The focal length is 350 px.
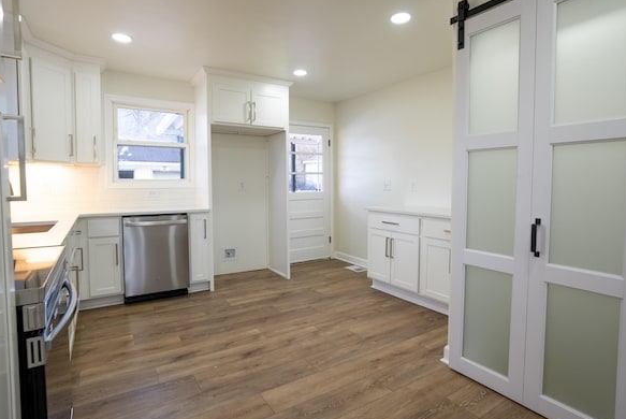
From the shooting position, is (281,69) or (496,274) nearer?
(496,274)

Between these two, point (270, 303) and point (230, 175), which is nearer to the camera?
point (270, 303)

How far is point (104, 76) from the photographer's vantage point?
150 inches

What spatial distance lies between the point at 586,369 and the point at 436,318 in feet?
4.97

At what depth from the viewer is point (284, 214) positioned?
175 inches

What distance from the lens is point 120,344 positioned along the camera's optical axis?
108 inches

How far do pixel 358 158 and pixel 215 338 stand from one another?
327 centimetres

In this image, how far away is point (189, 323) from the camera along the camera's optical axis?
3107 millimetres

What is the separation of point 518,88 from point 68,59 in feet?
12.8

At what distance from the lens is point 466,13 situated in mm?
2138

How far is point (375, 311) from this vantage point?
11.1 ft

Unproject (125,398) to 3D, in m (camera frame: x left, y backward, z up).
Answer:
(1.11, -2.07, -1.11)

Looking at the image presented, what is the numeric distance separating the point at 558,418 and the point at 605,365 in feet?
1.30

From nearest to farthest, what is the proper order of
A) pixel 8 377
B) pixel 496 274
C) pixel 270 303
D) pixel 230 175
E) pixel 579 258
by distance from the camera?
pixel 8 377, pixel 579 258, pixel 496 274, pixel 270 303, pixel 230 175

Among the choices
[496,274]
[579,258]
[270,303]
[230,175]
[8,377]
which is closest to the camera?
[8,377]

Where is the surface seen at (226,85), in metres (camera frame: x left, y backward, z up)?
(1.00, -3.92, 1.42)

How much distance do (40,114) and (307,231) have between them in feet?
11.4

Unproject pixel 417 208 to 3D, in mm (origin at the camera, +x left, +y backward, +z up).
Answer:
(-1195, -3950, 9)

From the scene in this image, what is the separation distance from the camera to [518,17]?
6.16 feet

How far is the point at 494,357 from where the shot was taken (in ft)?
6.98

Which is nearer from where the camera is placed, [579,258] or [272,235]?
[579,258]

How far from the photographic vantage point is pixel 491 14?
201 cm

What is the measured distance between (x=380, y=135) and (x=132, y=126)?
3112mm
